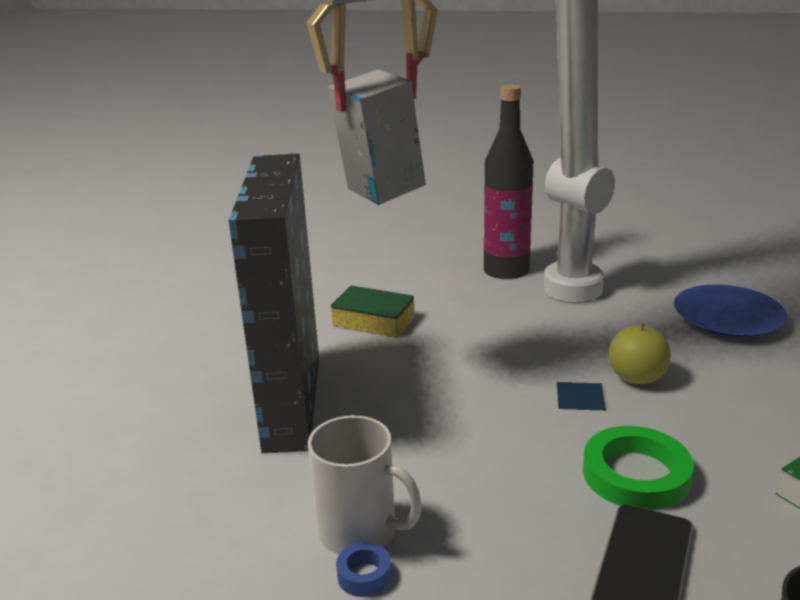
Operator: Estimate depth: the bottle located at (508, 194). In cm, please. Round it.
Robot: 129 cm
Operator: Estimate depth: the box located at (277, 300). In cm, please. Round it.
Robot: 89 cm
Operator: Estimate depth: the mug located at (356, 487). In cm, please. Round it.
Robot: 79 cm
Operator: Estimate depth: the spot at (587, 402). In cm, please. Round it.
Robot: 105 cm
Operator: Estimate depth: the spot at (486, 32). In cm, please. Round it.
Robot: 327 cm
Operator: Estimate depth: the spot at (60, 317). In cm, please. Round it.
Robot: 130 cm
